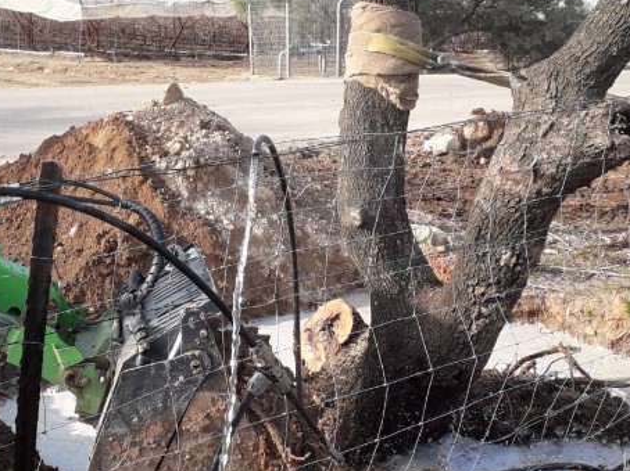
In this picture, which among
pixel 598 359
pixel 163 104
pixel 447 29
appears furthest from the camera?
pixel 447 29

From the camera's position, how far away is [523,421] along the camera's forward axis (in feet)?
15.8

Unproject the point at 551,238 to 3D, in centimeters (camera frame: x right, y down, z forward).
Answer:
(175, 2, 768)

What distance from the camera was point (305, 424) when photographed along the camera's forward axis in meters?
3.54

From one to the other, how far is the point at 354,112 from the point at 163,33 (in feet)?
98.7

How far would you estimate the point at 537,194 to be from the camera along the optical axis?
4.15 m

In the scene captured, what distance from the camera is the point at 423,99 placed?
19.2 m

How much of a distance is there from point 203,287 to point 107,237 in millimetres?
3742

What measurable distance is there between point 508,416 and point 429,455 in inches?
20.4

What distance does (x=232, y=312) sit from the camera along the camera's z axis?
312 centimetres

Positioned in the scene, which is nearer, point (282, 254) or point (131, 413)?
point (131, 413)

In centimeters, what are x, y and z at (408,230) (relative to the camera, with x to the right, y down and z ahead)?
(40, -2, 436)

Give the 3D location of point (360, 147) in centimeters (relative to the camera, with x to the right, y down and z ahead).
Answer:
(18, -36, 414)

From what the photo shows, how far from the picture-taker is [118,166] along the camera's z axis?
6956mm

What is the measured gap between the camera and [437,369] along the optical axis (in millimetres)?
4357

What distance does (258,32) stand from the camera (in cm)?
2653

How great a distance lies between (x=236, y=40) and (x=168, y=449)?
31479 mm

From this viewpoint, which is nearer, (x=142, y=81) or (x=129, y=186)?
(x=129, y=186)

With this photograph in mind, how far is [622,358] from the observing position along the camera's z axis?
6.02m

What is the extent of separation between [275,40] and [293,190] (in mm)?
20116

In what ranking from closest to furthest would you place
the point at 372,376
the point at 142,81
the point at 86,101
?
the point at 372,376
the point at 86,101
the point at 142,81

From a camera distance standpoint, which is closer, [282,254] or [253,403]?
[253,403]

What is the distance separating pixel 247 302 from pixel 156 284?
8.63ft
